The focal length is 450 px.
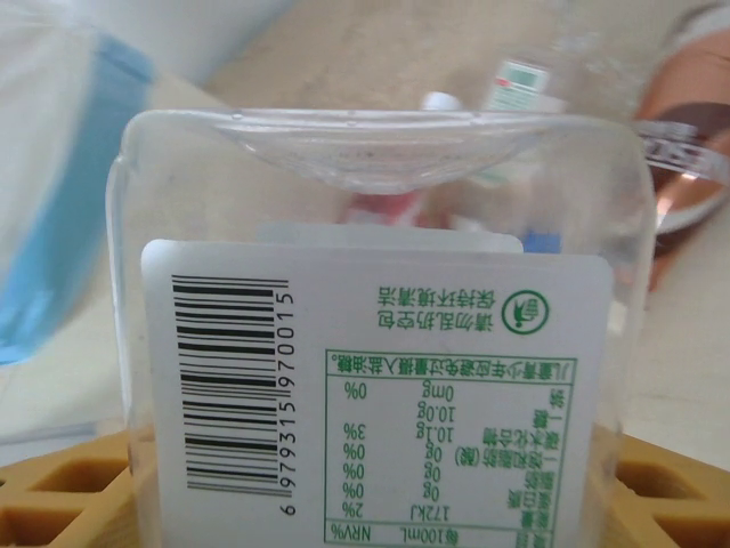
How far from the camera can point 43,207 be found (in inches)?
6.73

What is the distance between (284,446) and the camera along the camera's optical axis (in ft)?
0.184

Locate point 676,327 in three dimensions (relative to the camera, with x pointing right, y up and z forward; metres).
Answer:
(0.175, -0.031, 0.247)

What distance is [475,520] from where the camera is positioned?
0.055 meters

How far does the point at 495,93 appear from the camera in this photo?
0.851ft

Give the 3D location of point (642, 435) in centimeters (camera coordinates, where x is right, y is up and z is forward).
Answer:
(15.7, -9.2, 25.0)

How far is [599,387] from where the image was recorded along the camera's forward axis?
0.053 meters

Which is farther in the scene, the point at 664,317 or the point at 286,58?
the point at 286,58

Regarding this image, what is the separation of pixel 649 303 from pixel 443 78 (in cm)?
23.0

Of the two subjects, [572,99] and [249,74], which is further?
[249,74]

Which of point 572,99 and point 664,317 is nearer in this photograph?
point 664,317

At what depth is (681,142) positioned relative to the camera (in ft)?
0.682

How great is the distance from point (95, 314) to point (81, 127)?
8.0 cm

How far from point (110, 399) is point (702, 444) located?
31.5 centimetres

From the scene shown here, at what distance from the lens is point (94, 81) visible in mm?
200

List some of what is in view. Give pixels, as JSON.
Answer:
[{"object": "clear bottle", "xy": [376, 377]}]

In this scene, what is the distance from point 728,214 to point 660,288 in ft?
0.166

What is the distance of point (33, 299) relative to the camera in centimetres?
17.1
